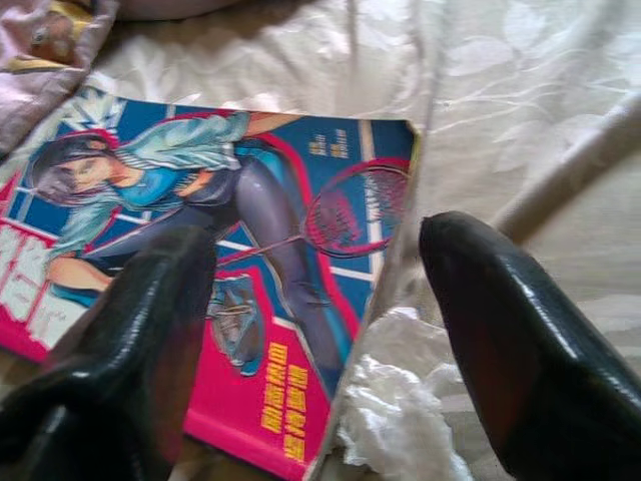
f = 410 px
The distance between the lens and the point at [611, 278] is 0.161 m.
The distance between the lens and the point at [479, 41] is 0.249 m.
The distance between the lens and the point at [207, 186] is 0.200 m.
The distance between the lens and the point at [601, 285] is 0.160 m.
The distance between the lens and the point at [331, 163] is 0.190 m.
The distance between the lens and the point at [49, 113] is 0.271 m.
